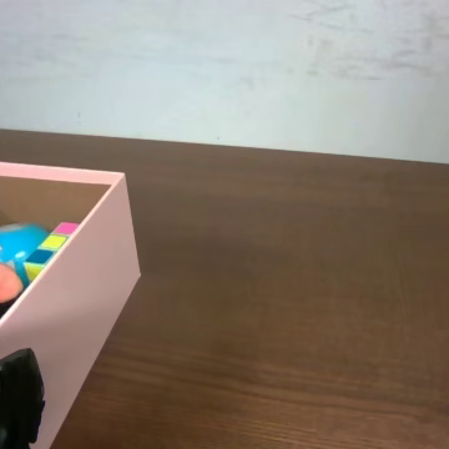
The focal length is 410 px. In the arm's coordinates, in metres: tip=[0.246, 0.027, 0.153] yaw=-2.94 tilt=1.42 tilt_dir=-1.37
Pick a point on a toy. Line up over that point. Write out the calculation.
Toy: at (14, 241)
Going straight down, the gripper lands: below the image
Offset right in the image ≈ -0.173 m
Offset up in the image ≈ 0.194 m
Image right, in the arm's axes = (cos(yaw), sin(yaw)) = (cos(-2.94), sin(-2.94)) = (-0.980, -0.200)
Image up, in the arm's axes = (-sin(yaw), cos(yaw)) = (0.200, -0.980)
Move = offset right × image right + offset up × image up = -0.173 × (-0.980, -0.200) + 0.194 × (0.200, -0.980) = (0.208, -0.156) m
Goal = tip + move = (0.246, 0.027) + (0.208, -0.156) = (0.454, -0.129) m
Length of the move = √(0.208² + (-0.156)²) = 0.260 m
Lined up already (within 0.02 m)? 0.260 ≥ 0.02, so no
